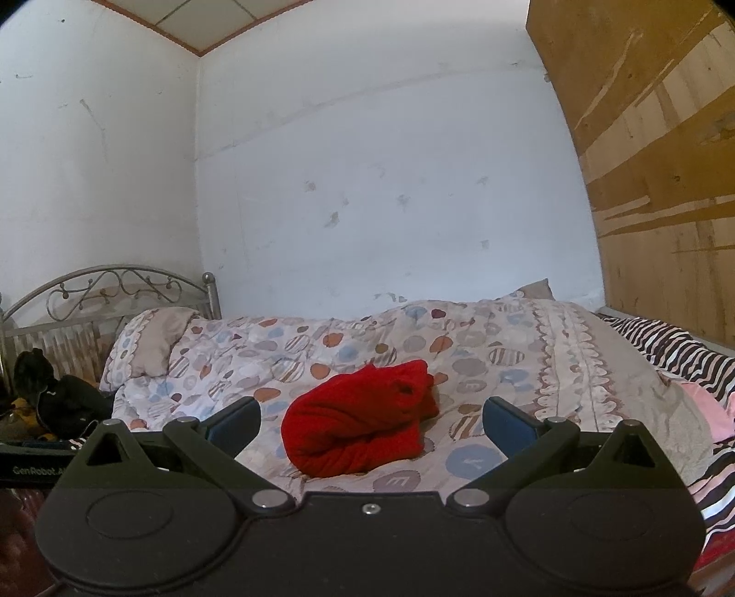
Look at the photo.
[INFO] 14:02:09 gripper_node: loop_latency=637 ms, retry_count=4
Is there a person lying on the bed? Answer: No, nobody is lying on the bed.
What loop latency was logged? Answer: 637 ms
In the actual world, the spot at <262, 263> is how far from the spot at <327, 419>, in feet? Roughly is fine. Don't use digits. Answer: Six feet.
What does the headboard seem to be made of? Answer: Metal
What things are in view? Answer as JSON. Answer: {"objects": ["bed", "metal headboard", "patterned bedding", "red cloth", "striped fabric", "pink fabric", "brown panel", "white wall", "ceiling", "black gripper"]}
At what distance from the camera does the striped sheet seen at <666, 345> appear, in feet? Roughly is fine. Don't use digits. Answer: Two feet.
